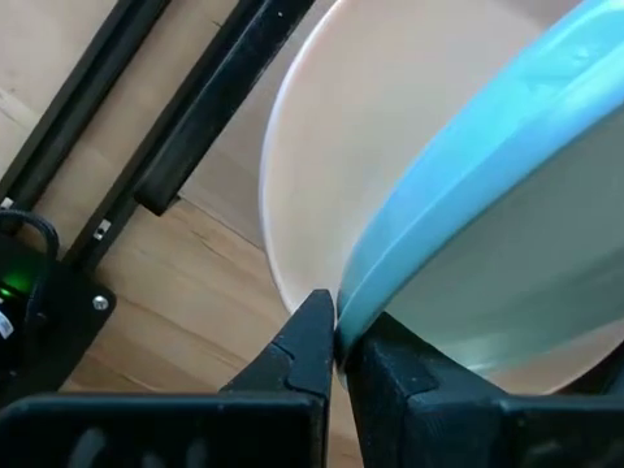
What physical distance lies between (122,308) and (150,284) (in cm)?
2.7

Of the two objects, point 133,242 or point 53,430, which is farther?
point 133,242

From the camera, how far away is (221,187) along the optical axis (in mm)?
163

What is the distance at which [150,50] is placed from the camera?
0.276 meters

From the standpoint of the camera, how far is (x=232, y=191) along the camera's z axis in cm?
16.4

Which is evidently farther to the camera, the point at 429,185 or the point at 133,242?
the point at 133,242

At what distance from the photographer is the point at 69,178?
0.920 ft

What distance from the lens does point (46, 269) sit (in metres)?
0.270

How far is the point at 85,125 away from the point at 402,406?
0.285 m

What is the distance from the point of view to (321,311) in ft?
0.296

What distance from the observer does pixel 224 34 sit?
279mm

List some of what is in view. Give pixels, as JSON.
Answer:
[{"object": "beige plate", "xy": [307, 155]}]

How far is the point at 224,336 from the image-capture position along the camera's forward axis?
0.333m

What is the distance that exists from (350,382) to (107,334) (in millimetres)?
276

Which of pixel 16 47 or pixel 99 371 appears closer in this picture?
pixel 16 47

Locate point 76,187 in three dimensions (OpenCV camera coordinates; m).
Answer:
(-0.161, -0.032, 0.283)

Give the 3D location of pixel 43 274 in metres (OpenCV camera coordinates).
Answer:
(-0.176, 0.027, 0.270)

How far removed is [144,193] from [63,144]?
0.614 ft
